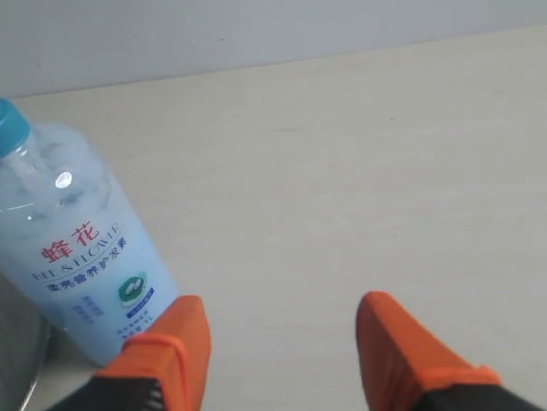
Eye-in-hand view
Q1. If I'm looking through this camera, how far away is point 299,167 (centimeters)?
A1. 49.6 centimeters.

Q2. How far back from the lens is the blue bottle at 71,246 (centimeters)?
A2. 26.3 centimeters.

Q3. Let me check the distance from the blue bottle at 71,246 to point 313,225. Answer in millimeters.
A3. 233 millimeters.

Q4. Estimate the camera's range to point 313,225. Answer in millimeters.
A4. 443 millimeters.

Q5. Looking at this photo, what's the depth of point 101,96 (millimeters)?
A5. 645 millimeters.

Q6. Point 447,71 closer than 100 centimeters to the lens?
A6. Yes.

